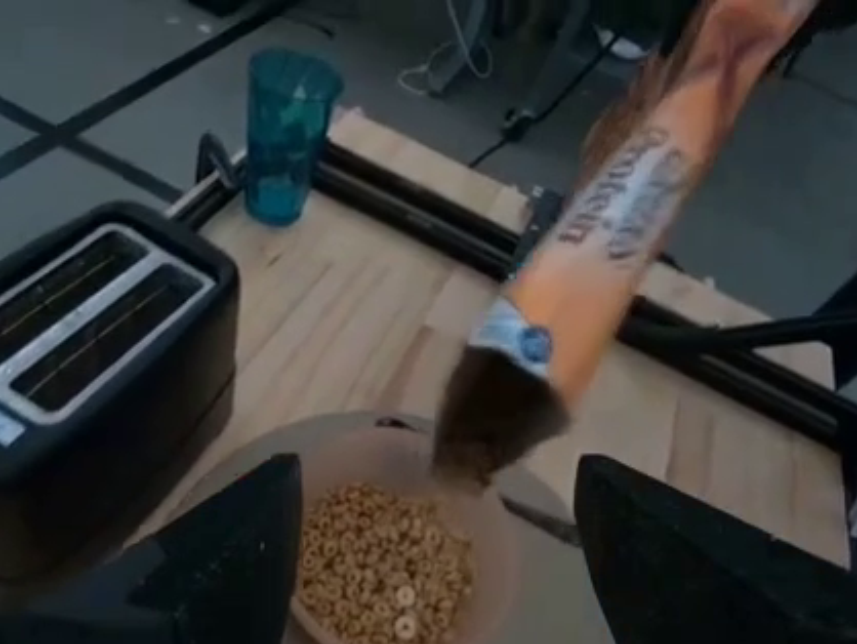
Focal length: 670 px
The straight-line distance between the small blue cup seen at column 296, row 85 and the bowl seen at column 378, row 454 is 36 cm.
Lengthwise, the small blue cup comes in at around 17 cm.
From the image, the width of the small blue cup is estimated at 7 cm.
